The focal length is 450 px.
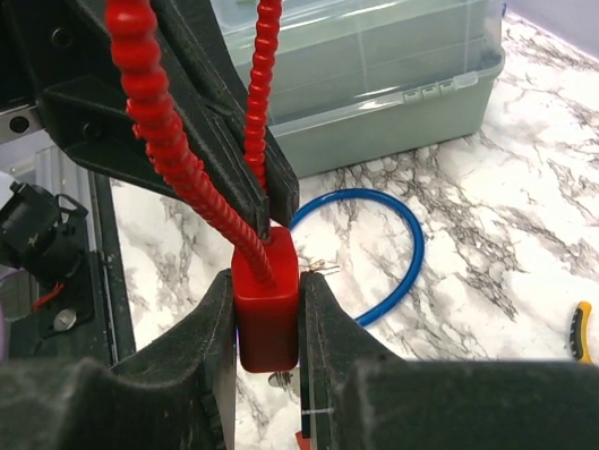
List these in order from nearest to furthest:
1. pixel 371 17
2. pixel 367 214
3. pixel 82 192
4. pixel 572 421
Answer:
pixel 572 421 → pixel 371 17 → pixel 367 214 → pixel 82 192

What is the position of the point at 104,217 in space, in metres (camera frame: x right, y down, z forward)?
(-0.287, -0.012, 0.651)

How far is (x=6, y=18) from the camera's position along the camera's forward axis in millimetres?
126

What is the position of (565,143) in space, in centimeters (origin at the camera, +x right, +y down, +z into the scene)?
(32.8, -10.1, 54.4)

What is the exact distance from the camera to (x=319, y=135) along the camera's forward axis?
52.5 centimetres

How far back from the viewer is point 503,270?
18.35 inches

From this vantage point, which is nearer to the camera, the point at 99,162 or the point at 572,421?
the point at 572,421

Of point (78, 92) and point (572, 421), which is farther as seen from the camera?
point (78, 92)

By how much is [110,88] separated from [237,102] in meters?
0.045

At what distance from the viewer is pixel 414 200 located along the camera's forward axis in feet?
1.784

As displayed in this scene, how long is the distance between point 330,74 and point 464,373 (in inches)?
18.55

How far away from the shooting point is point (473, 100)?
1.706 ft

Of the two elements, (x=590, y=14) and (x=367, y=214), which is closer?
(x=367, y=214)

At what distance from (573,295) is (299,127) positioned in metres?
0.331

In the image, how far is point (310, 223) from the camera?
55.7 cm

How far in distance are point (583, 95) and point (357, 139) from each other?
0.316 m

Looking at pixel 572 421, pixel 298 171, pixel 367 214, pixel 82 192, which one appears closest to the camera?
pixel 572 421

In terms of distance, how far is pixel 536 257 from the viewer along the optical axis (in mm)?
466

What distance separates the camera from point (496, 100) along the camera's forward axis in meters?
0.614

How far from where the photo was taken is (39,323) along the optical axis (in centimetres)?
55.2

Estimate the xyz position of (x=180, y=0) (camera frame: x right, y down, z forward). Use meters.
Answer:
(-0.032, -0.060, 0.117)

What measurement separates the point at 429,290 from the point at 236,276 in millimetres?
386

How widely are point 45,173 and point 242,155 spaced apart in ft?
2.466
